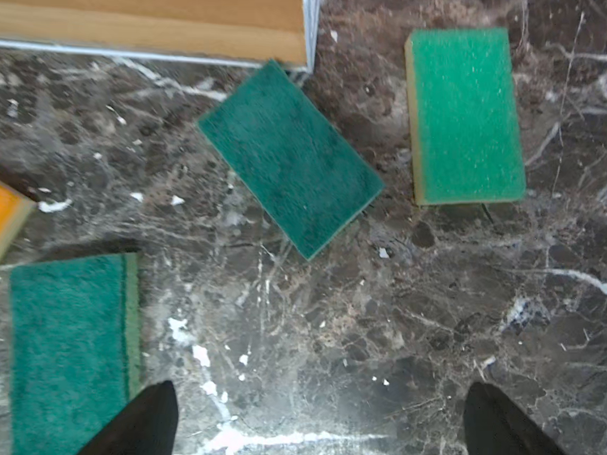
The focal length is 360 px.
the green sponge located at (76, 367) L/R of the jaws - Left.
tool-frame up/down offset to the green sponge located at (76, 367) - Down 96 mm.
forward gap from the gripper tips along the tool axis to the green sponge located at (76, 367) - 89 mm.
